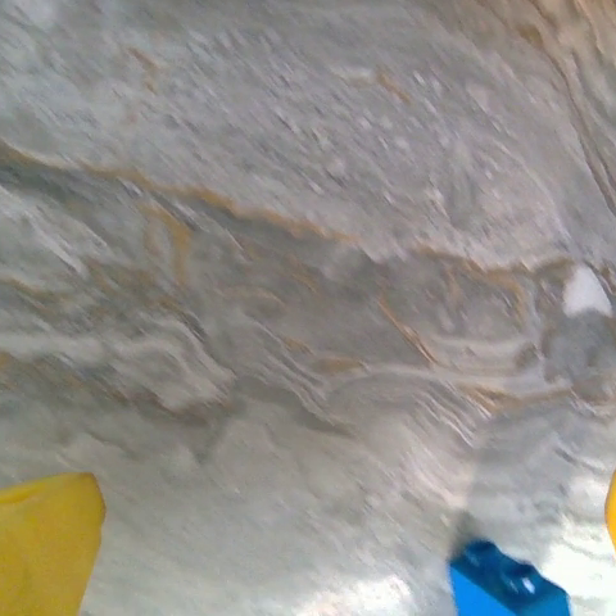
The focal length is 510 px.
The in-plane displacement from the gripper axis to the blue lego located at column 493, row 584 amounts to 38 mm right and 51 mm down.
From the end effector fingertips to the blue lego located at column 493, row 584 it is 66 mm.
